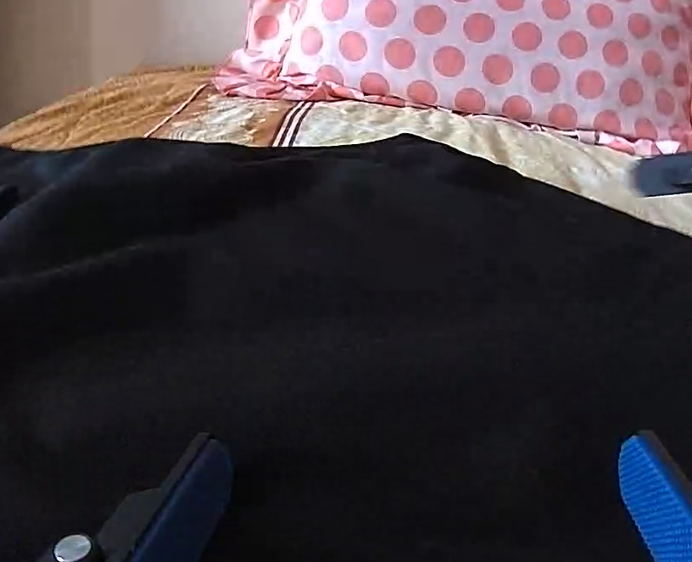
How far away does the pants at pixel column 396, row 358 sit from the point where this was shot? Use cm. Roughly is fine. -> 15 centimetres
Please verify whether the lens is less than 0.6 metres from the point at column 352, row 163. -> yes
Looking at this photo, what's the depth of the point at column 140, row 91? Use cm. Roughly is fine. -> 45 centimetres
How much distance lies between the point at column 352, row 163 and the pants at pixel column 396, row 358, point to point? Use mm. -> 134 millimetres
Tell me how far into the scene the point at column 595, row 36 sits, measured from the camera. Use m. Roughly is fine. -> 0.41 metres
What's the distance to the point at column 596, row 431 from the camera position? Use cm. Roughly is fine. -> 13 centimetres
